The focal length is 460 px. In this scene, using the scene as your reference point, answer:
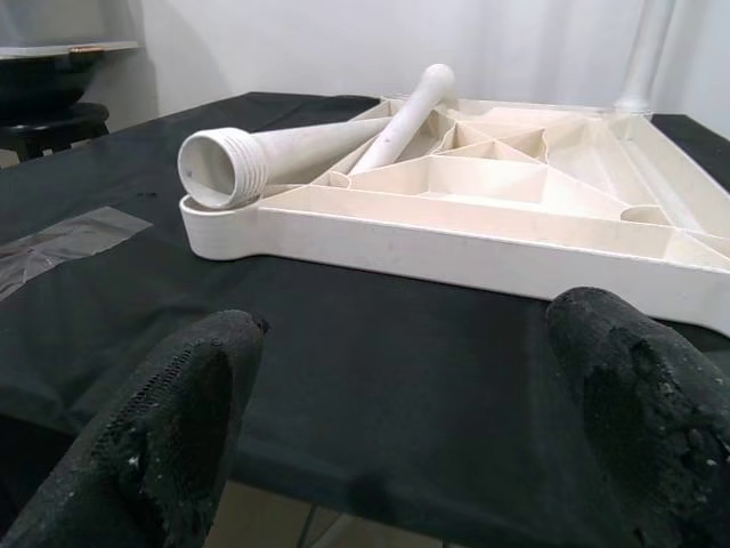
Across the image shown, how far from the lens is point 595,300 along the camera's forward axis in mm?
88

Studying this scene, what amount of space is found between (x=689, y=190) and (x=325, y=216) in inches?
10.91

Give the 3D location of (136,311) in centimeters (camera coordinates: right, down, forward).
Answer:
(-12.5, 2.2, 25.2)

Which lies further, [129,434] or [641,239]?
[641,239]

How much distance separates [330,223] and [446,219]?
0.237 feet

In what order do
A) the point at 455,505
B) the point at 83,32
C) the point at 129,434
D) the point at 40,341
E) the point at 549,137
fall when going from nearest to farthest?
1. the point at 129,434
2. the point at 455,505
3. the point at 40,341
4. the point at 549,137
5. the point at 83,32

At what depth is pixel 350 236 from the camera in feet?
0.897

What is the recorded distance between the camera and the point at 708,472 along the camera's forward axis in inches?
2.25

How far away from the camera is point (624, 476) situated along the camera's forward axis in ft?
0.233

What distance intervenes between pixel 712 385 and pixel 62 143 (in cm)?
107.9

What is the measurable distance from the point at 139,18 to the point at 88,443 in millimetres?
1131

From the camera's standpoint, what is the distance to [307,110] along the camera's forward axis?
0.750m

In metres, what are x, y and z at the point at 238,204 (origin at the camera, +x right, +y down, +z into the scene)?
(-0.080, -0.042, 0.292)

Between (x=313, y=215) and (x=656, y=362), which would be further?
(x=313, y=215)

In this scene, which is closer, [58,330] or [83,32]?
[58,330]

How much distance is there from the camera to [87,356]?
0.721 feet

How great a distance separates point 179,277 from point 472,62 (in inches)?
28.97

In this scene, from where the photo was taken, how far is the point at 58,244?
31.8 centimetres

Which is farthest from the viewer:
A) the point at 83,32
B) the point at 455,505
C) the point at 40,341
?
the point at 83,32

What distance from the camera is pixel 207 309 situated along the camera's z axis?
9.99 inches

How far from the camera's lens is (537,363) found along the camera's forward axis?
0.215 m

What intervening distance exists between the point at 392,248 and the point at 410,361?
7.5 cm

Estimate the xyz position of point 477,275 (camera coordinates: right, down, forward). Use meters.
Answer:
(0.064, 0.003, 0.261)
